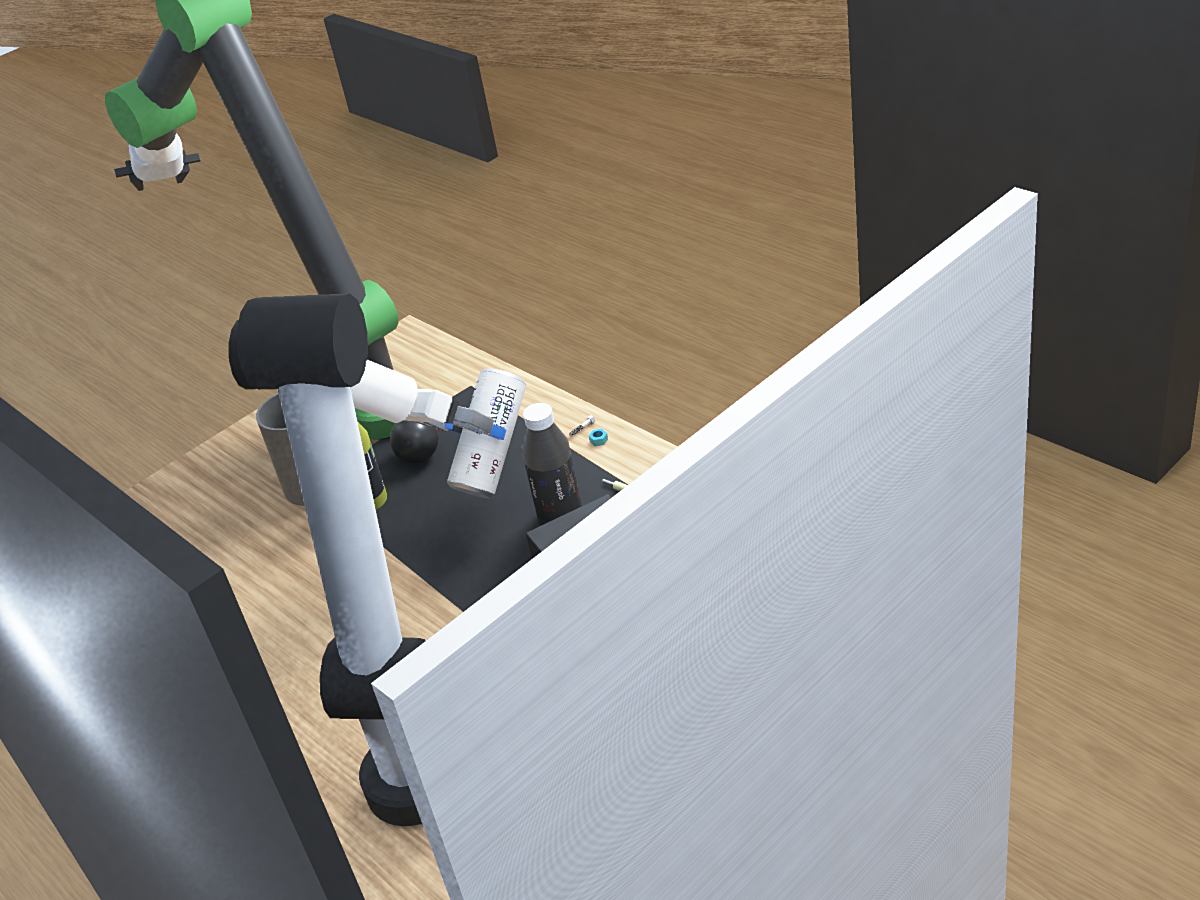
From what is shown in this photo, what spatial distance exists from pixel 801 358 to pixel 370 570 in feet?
1.31

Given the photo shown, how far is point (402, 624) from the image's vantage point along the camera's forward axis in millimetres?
1487

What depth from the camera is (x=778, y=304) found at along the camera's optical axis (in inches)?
133.47

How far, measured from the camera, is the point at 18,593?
1.03 m

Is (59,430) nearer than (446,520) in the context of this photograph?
No

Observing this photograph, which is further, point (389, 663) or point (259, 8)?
point (259, 8)

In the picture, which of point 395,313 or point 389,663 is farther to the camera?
point 395,313

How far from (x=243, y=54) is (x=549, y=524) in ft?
2.00

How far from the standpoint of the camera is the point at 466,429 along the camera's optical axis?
154.0 centimetres

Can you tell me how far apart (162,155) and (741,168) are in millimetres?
2449

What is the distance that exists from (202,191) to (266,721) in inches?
151.69

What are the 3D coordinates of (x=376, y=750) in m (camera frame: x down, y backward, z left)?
(0.262, -1.249, 0.195)

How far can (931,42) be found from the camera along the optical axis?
8.352ft

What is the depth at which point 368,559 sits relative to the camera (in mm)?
1151

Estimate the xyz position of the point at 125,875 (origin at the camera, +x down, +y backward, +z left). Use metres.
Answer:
(0.461, -1.553, 0.514)

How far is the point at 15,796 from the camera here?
2536mm

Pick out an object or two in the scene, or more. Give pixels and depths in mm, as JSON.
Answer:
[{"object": "can", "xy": [482, 448], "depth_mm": 1528}, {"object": "ball", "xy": [413, 441], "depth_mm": 1658}]

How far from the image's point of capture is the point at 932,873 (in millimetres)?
1484
